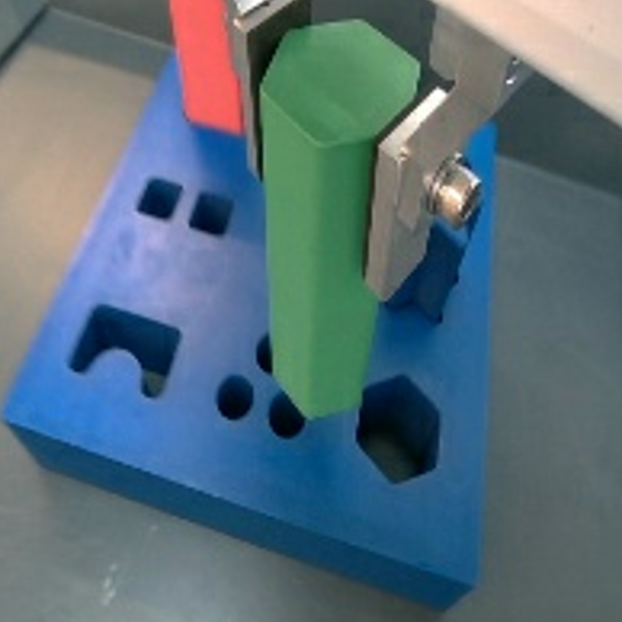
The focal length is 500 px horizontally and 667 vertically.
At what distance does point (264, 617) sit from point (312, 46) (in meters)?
0.210

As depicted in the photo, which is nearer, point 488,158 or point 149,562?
point 149,562

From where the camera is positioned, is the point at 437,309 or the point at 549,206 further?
the point at 549,206

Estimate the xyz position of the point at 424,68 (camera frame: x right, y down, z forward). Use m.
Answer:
(0.089, -0.142, 0.387)

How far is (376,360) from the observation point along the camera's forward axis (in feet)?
0.853

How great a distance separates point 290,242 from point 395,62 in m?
0.044

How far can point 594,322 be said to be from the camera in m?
0.337

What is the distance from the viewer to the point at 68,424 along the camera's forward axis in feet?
0.773

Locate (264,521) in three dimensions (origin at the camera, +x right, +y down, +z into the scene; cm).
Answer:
(-2.1, 7.3, 23.2)

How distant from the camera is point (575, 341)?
1.082 ft

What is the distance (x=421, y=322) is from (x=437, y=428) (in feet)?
0.144

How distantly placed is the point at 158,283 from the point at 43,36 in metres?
0.276

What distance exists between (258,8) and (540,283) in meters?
0.285

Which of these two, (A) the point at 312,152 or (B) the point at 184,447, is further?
(B) the point at 184,447

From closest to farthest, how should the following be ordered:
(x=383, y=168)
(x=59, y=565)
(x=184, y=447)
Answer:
(x=383, y=168) < (x=184, y=447) < (x=59, y=565)

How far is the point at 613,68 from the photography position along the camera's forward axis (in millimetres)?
62

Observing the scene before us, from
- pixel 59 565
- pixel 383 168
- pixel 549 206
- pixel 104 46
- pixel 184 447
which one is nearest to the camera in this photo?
pixel 383 168

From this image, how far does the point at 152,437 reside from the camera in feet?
0.771

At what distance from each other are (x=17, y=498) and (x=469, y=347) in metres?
0.251

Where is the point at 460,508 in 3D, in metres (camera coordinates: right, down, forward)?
(0.068, 0.068, 0.230)

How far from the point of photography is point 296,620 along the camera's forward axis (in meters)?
0.252

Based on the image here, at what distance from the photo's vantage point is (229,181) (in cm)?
30.4

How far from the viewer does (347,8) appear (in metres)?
0.381
